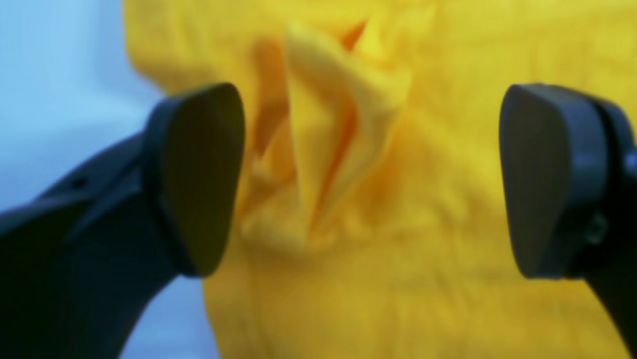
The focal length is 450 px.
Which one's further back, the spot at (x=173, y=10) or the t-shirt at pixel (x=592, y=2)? The spot at (x=173, y=10).
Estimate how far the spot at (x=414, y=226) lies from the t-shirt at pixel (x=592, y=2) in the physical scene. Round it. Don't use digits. Ten centimetres.
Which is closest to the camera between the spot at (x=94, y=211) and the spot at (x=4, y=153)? The spot at (x=94, y=211).
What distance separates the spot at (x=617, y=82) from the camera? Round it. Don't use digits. Fourteen centimetres.
